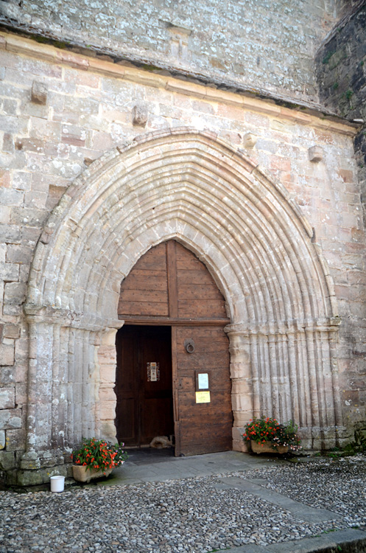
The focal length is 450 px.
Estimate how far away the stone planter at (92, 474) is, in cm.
437.5
